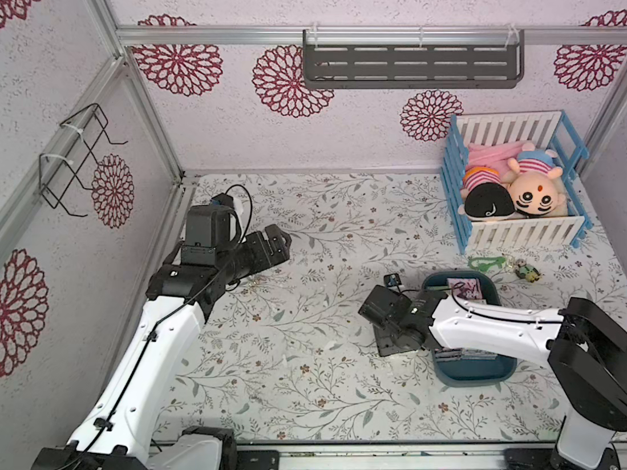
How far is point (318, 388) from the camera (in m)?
0.856
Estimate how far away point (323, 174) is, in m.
1.242
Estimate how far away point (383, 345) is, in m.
0.789
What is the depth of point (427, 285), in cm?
93.8
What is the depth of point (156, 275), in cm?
55.1
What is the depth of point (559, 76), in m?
1.063
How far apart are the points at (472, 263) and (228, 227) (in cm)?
63.7
